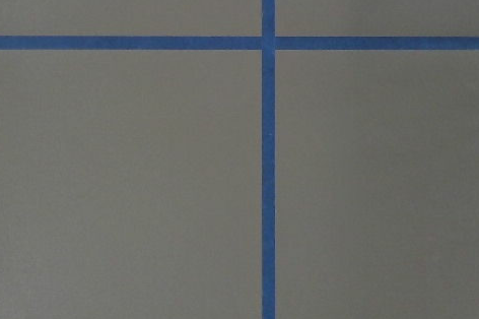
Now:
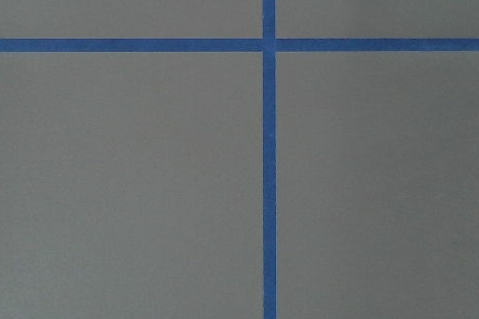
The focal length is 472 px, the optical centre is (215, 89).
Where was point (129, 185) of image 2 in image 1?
[127, 184]
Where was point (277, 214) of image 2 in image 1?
[276, 213]
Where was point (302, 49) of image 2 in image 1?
[302, 47]
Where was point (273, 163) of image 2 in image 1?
[272, 161]
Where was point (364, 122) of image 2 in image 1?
[364, 121]
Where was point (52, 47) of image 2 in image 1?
[49, 44]
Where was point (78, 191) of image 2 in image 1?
[76, 190]
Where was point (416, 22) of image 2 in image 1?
[416, 21]
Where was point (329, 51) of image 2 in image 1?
[328, 49]
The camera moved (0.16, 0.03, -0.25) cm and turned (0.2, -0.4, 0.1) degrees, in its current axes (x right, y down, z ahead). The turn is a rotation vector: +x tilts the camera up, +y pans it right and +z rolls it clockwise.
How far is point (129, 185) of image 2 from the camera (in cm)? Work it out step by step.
Match in image 1: (127, 184)
Lens distortion: small
Without the rotation = (127, 184) rotated by (-0.2, 0.4, -0.1) degrees = (131, 186)
Parallax in x = 131 − 129 = 2 px, too small to triangulate
Depth ≈ 35.1 cm
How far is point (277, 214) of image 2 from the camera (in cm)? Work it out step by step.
Match in image 1: (276, 213)
Lens distortion: small
Without the rotation = (276, 213) rotated by (-0.2, 0.4, -0.1) degrees = (280, 215)
Parallax in x = 280 − 277 = 3 px, too small to triangulate
Depth ≈ 35.4 cm
